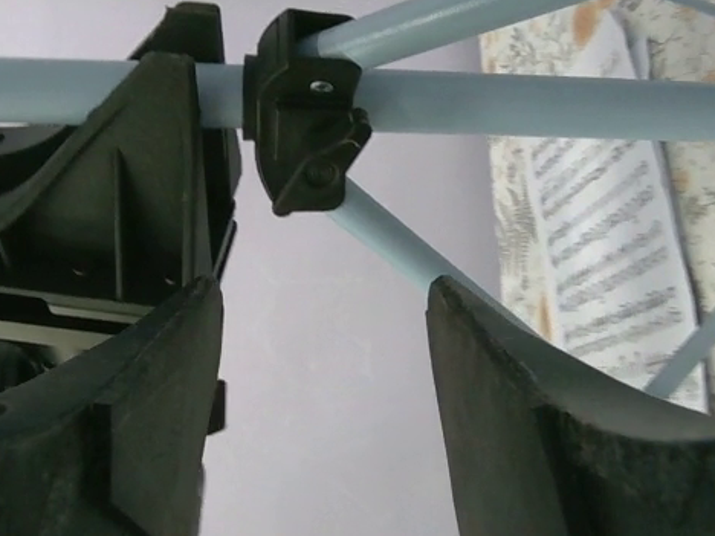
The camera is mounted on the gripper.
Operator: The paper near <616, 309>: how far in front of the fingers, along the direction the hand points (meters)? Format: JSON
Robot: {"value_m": 0.178}
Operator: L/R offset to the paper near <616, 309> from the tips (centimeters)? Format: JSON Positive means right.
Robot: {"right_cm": 21.6}
